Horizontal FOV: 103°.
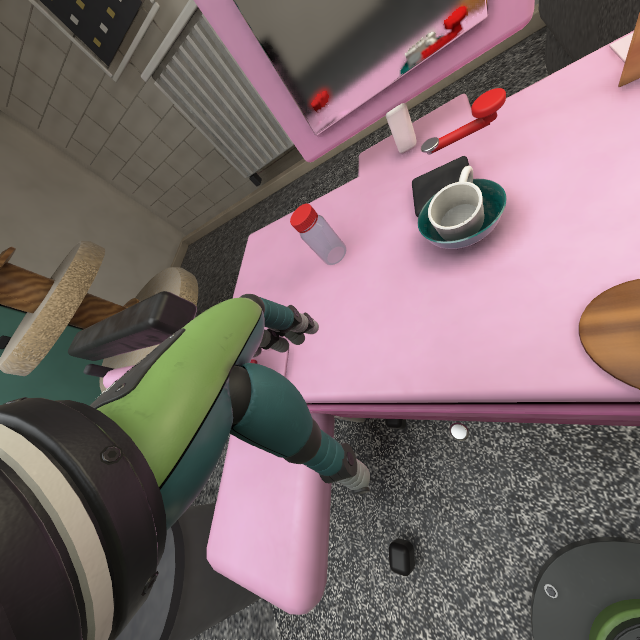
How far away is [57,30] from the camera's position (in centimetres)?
177.7

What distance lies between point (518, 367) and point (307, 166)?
2552 millimetres

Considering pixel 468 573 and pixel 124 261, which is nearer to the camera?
pixel 468 573

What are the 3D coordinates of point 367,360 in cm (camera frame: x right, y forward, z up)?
(8.0, 42.2, -6.8)

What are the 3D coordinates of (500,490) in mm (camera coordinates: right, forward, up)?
(586, 815, -554)

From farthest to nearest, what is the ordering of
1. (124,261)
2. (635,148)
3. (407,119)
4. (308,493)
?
(124,261)
(308,493)
(407,119)
(635,148)

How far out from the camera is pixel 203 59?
157.0 cm

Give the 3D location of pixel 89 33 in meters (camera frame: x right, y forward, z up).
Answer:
(-1.516, 1.651, 1.885)

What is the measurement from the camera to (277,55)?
17.10 inches

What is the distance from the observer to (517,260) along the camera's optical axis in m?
0.353

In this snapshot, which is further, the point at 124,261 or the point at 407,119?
the point at 124,261

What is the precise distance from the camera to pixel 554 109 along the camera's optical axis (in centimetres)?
41.2

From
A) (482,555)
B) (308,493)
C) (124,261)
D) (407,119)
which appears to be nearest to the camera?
(407,119)

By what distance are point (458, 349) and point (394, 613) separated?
106.3 centimetres

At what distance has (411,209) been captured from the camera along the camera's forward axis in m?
0.499

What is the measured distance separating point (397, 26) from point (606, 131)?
1.133 ft

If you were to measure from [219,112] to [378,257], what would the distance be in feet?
6.881

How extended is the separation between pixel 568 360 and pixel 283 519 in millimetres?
629

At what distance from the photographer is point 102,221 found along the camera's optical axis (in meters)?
2.772

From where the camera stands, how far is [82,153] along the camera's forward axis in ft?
8.498

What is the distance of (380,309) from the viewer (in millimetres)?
447

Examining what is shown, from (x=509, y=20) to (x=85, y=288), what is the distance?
1531 millimetres

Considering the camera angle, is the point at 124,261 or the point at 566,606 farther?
the point at 124,261
